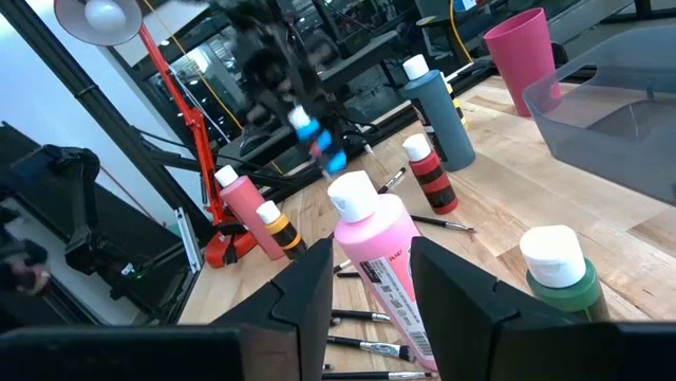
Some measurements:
<question>Report the depth value at the surface at (40,39). Answer in a sentence.</question>
<answer>Measured from the camera, the surface at (40,39) is 57.7 cm away.</answer>
<question>Is the surface at (146,94) more distant from the camera than 420 cm? Return a boolean.</question>
<answer>false</answer>
<question>Tell me the distance from the viewpoint to the surface at (626,267). Answer in a sentence.</question>
<answer>The z-distance from the camera to the surface at (626,267) is 24.8 cm.</answer>
<question>Depth of the surface at (198,283) from the viewer? Answer in a sentence.</question>
<answer>The estimated depth of the surface at (198,283) from the camera is 65.7 cm.</answer>
<question>need distance the surface at (626,267) to the surface at (40,39)
Answer in a sentence.</question>
<answer>distance from the surface at (626,267) to the surface at (40,39) is roughly 85.5 cm</answer>
<question>What's the distance to the surface at (216,90) from the camera position? Answer in a sentence.</question>
<answer>Measured from the camera, the surface at (216,90) is 376.9 cm away.</answer>
<question>Work out how much farther the surface at (202,141) lies from the camera than the surface at (233,288) does. Answer in a sentence.</question>
<answer>The surface at (202,141) is more remote from the camera than the surface at (233,288) by 11.3 cm.</answer>
